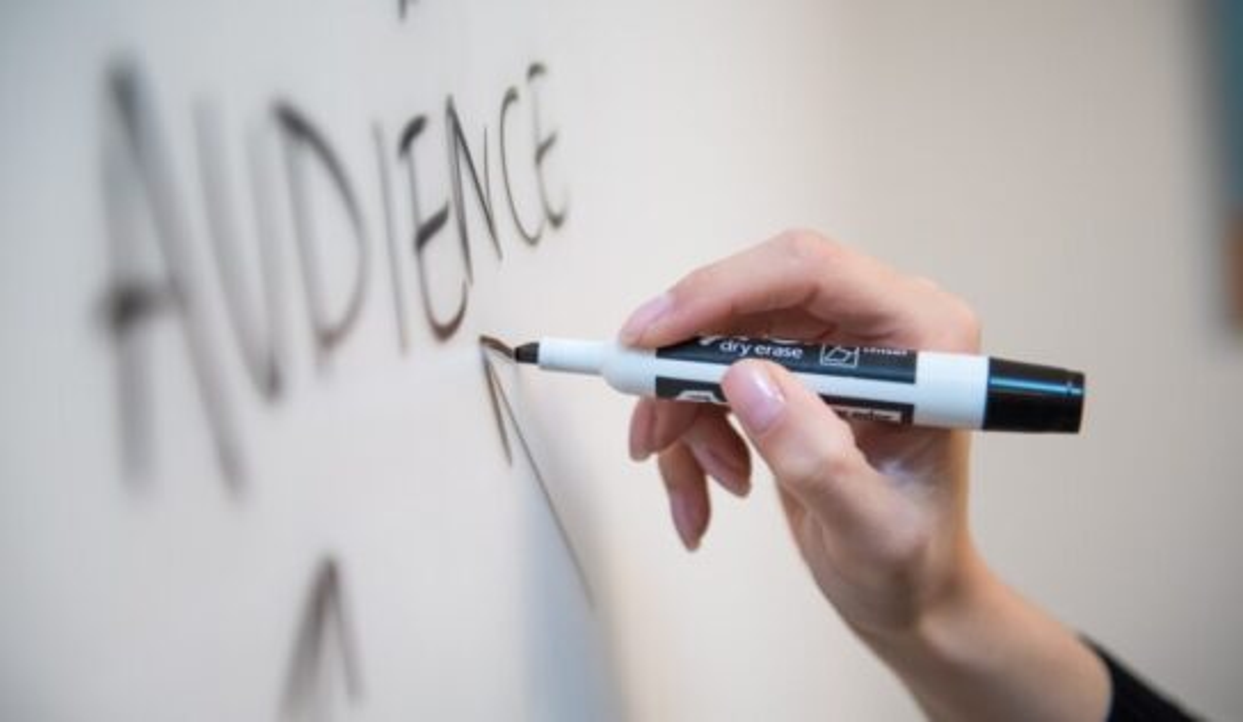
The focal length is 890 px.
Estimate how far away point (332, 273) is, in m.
0.152
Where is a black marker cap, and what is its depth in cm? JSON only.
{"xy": [1033, 398], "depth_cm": 19.1}
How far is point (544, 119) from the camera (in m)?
0.222
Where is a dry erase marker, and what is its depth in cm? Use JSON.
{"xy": [839, 378], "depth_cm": 19.6}
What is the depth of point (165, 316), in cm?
12.4
